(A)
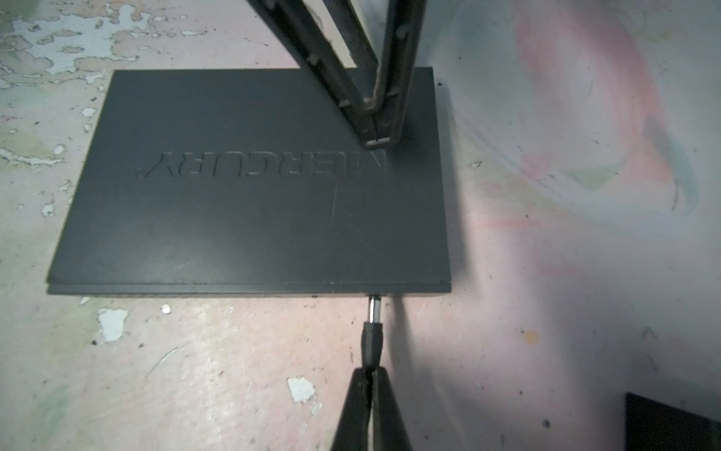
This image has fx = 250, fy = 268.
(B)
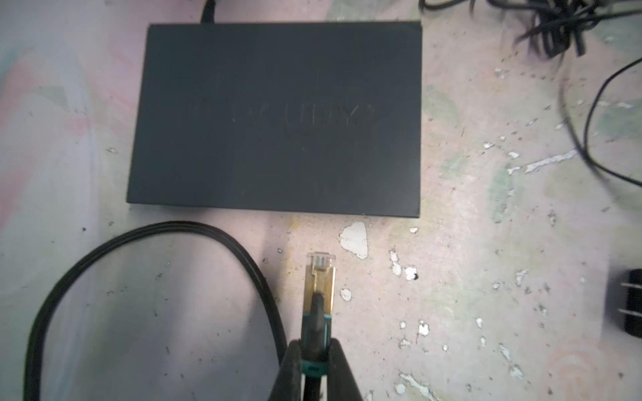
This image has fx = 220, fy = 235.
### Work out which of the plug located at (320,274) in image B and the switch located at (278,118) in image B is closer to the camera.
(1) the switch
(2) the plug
2

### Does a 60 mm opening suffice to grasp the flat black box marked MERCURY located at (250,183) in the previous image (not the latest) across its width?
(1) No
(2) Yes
1

